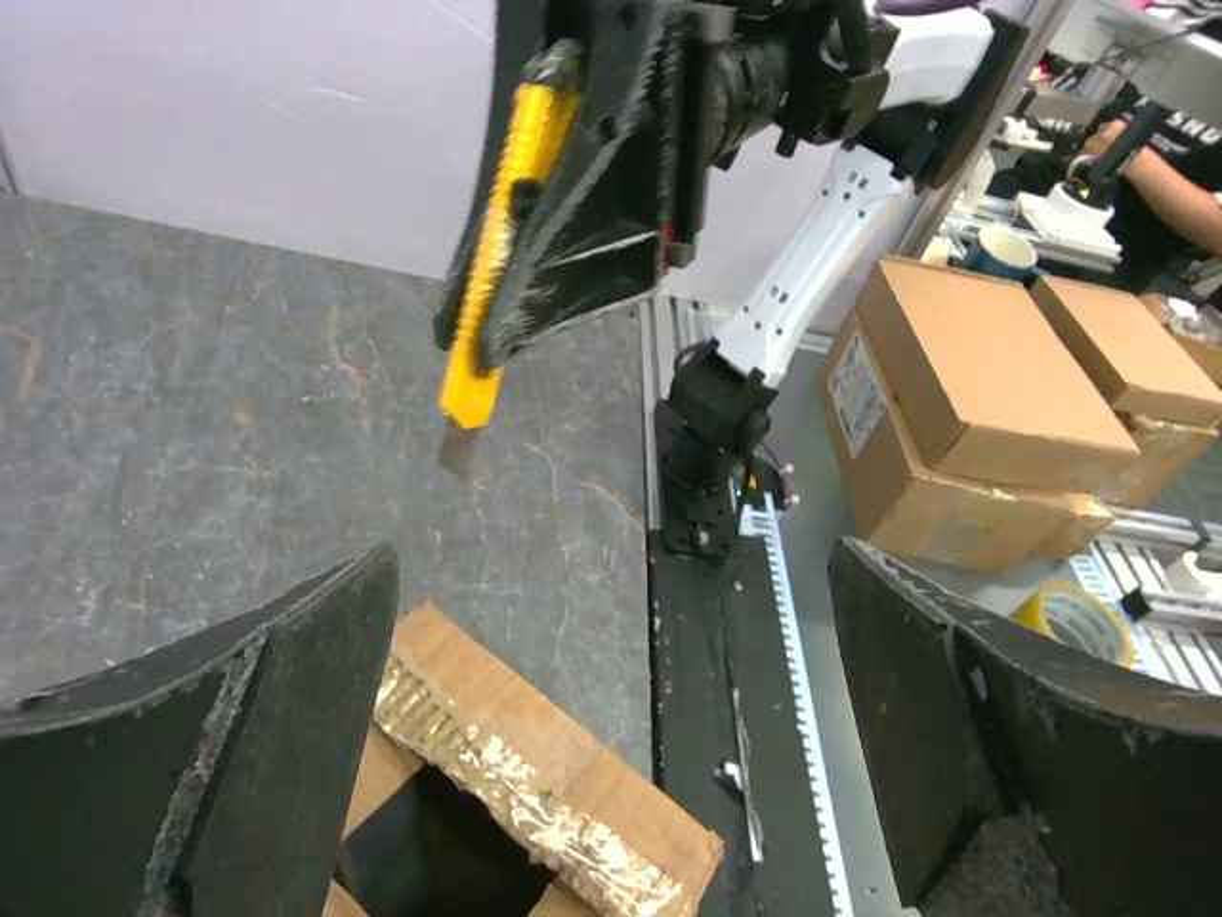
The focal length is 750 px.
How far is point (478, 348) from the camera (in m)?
0.240
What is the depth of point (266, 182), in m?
0.822
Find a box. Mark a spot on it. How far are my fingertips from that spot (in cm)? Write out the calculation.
Where the fingertips would meet: at (613, 554), depth ≈ 14.9 cm
Box: at (1003, 409), depth ≈ 64.9 cm
Forward = object depth − fingertip depth = 64.9 − 14.9 = 50.0 cm
Right of the fingertips ≈ 33.4 cm
Down from the fingertips ≈ -6.3 cm
Straight-line distance = √(forward² + right² + down²) = √(50.0² + 33.4² + (-6.3)²) = 60.5 cm
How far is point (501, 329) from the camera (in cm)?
23.5
